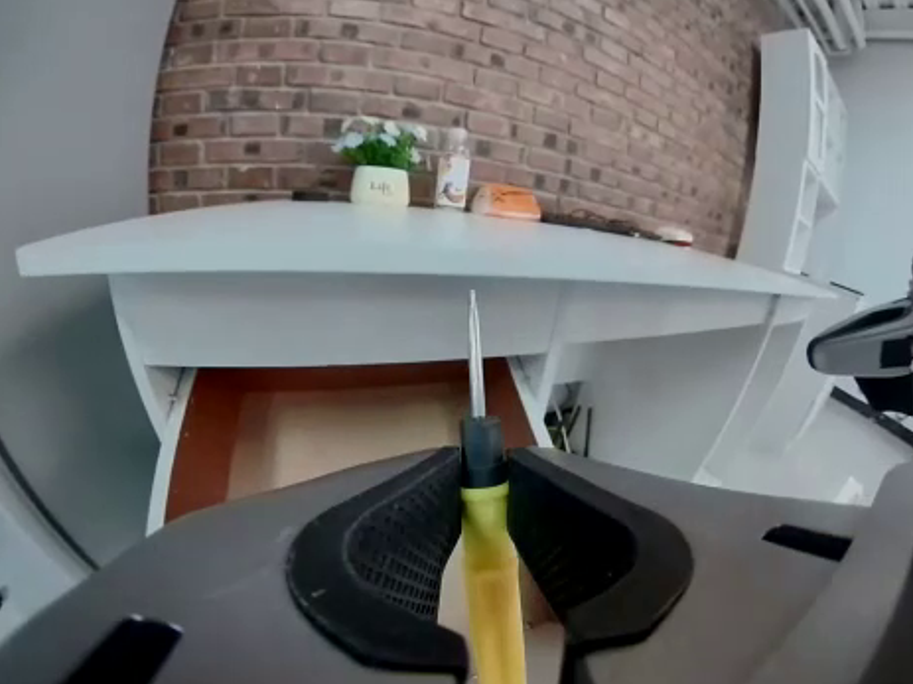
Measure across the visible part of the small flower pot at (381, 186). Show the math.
Physical span ≈ 11.8 cm
Edges: (352, 183), (409, 189)
Span in pixels = √((409 − 352)² + (189 − 183)²) = 57 px
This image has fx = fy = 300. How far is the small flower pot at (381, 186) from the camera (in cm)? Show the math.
Distance = focal length × physical span / span in pixels = 300 × 11.8 / 57 = 62.1 cm
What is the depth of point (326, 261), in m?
0.107
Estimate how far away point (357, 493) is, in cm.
6.6
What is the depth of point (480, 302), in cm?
20.2
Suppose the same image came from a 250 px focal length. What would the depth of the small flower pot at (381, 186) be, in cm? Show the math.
Distance = focal length × physical span / span in pixels = 250 × 11.8 / 57 = 51.8 cm
